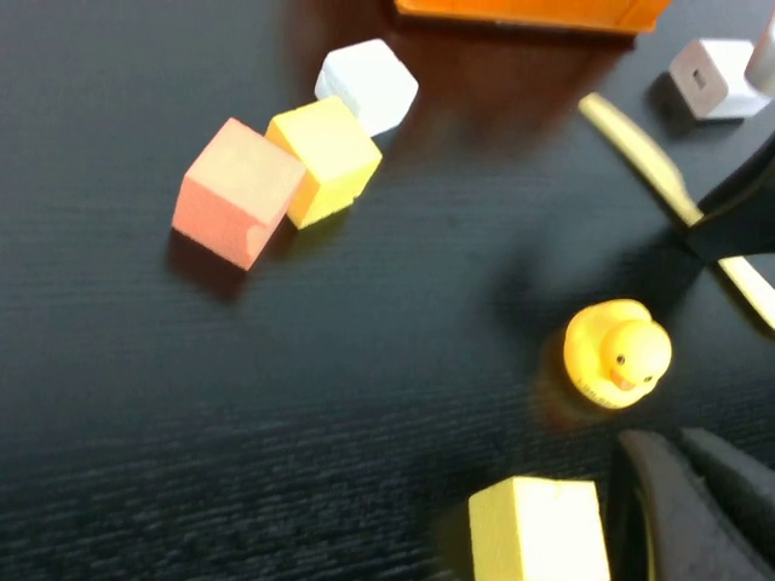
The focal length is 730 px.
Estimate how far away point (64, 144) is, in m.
0.31
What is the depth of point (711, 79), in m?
0.49
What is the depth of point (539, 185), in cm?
41.0
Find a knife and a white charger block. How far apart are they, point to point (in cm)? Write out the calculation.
Knife: at (636, 150), depth ≈ 46.0 cm
White charger block: at (715, 75), depth ≈ 48.3 cm
Offset across the image ≈ 8.0 cm
Depth offset = 48.3 − 46.0 = 2.3 cm
Distance = √(offset across the image² + depth offset²) = √(8.0² + 2.3²) = 8.3 cm
